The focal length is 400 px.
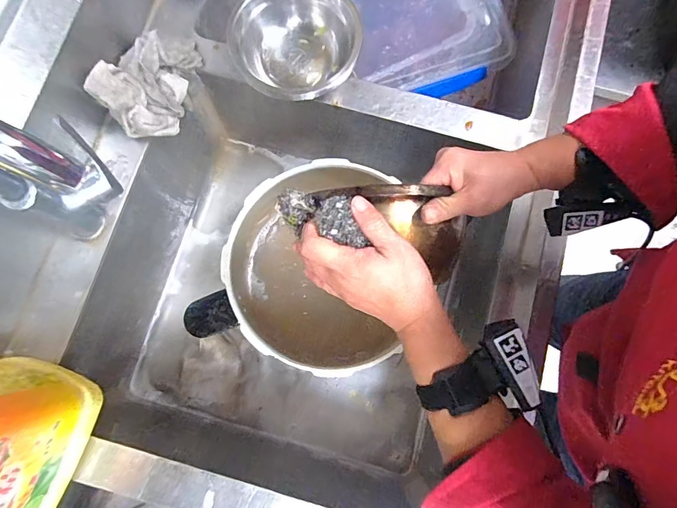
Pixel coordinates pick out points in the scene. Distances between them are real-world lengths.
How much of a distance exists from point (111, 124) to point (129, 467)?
446 mm

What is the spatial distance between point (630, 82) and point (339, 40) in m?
1.173

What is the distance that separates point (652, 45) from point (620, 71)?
0.642ft

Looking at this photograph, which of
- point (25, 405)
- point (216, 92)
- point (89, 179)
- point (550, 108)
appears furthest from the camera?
point (216, 92)

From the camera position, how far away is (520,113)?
2.976ft

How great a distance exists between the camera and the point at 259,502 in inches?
18.94

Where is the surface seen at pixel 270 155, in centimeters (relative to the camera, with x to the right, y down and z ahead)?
(-13.8, -20.0, 80.9)

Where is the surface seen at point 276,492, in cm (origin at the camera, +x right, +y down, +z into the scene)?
(-7.5, 29.1, 48.9)

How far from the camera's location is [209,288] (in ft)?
2.517

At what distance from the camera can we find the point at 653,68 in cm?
134.5

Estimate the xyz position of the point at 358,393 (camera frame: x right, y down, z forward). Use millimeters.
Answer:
(35, 248, 713)

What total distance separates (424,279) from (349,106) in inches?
13.54

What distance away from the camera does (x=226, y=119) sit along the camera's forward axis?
0.734 m

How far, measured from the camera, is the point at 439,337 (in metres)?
0.327

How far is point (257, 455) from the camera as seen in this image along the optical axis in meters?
0.591

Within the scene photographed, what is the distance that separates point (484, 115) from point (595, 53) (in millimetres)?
196

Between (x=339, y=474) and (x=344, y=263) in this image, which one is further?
(x=339, y=474)

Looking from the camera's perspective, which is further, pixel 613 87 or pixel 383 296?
pixel 613 87

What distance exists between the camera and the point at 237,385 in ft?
2.324

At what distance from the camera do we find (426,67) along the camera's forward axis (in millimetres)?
749

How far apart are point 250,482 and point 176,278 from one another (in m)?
0.410

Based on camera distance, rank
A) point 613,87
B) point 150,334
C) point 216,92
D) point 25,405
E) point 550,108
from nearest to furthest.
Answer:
point 25,405 < point 550,108 < point 216,92 < point 150,334 < point 613,87

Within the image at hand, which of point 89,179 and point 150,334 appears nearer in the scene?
point 89,179
